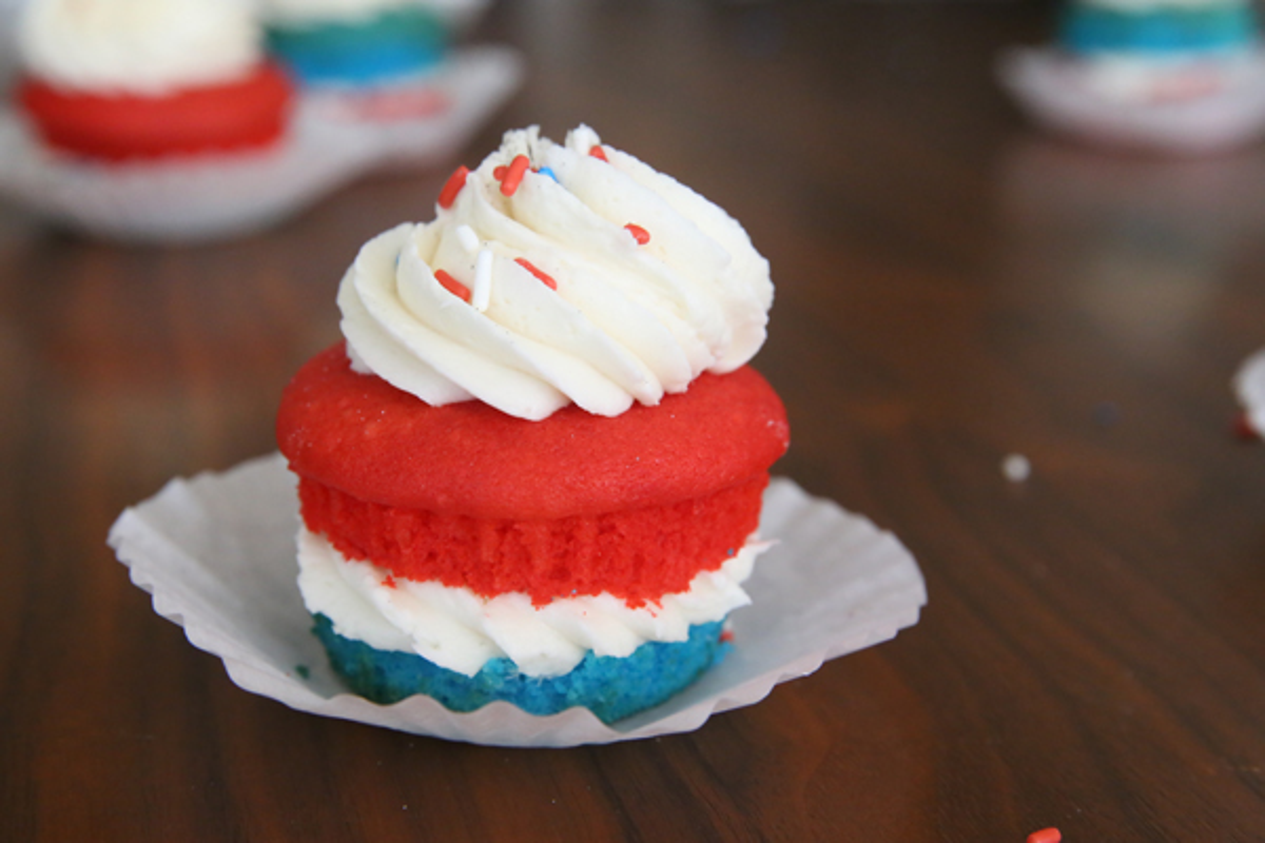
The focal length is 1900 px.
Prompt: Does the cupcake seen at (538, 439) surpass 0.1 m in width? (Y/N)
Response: N

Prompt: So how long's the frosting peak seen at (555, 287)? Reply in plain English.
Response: Approximately 0.059 m.

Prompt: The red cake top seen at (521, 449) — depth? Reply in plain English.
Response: 0.252 m, roughly.

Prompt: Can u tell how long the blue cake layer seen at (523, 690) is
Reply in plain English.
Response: 0.054 m.

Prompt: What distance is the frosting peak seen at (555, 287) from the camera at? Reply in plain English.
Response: Close to 0.260 m.

